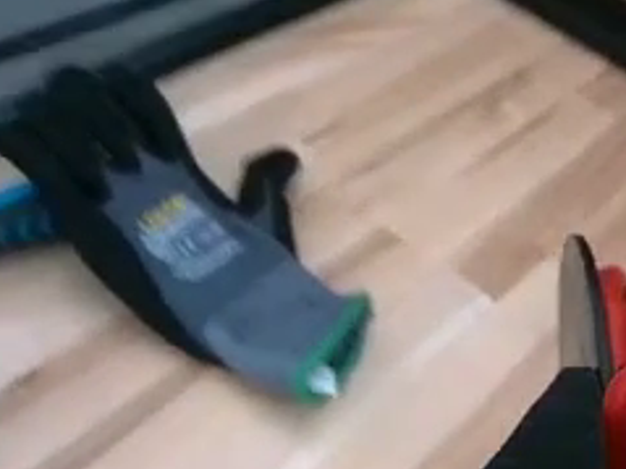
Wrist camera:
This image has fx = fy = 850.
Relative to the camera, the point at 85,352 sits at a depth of 454 millimetres.
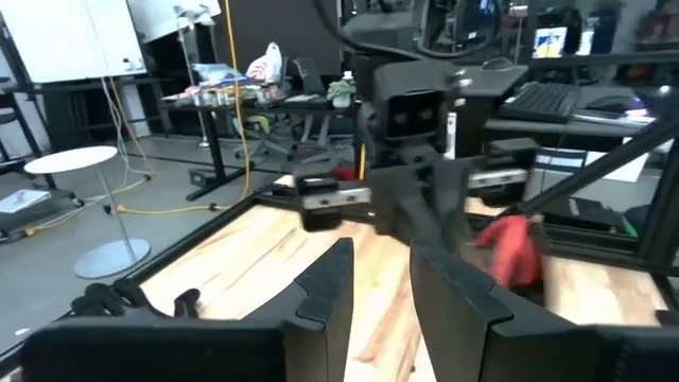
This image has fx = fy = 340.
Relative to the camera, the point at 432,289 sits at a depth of 82 millimetres.
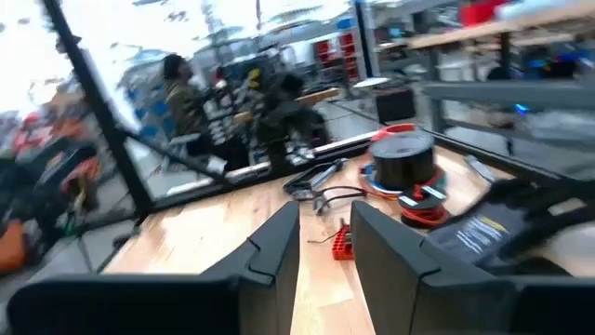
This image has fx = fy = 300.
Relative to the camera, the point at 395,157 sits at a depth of 496 millimetres.
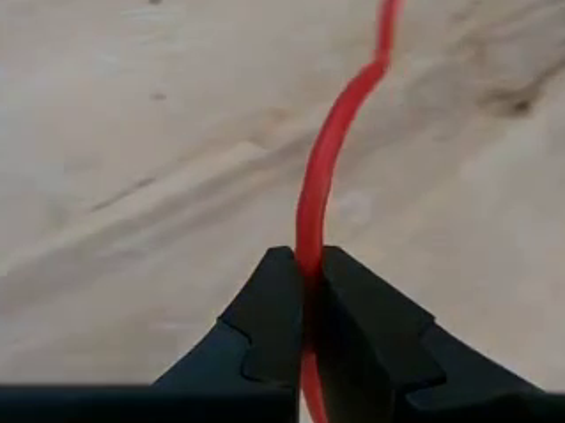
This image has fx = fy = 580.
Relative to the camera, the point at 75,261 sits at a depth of 142 millimetres.
